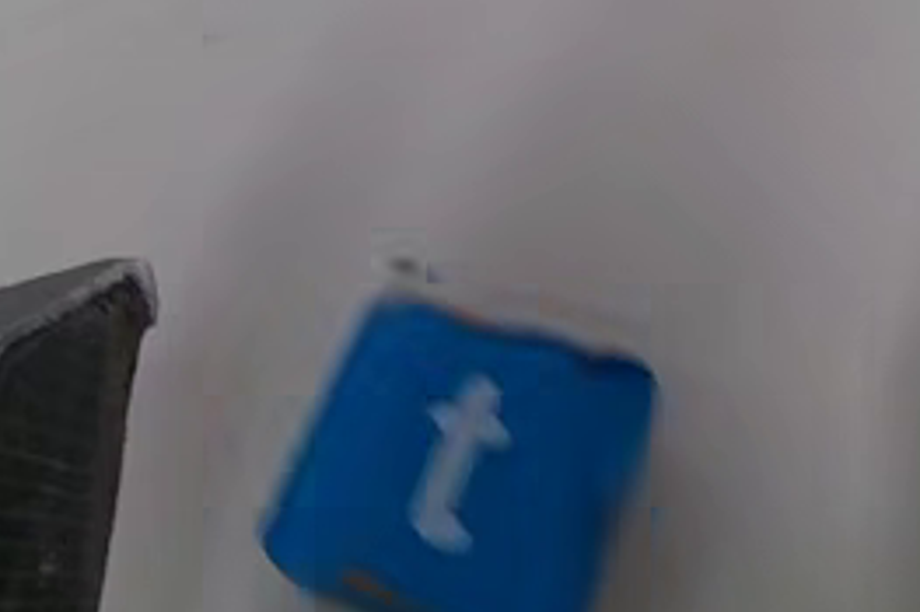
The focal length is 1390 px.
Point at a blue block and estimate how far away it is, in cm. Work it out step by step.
Location: (470, 456)
Endpoints: (314, 421), (614, 528)
Apparent span = sqrt((614 - 314)^2 + (528 - 421)^2) = 319 px
Real span: about 2.8 cm
Distance from the camera = focal length * real span / apparent span = 1390 * 2.8 / 319 = 12.2 cm
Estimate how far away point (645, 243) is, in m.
0.15
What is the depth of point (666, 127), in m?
0.16
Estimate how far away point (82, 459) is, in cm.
8.9
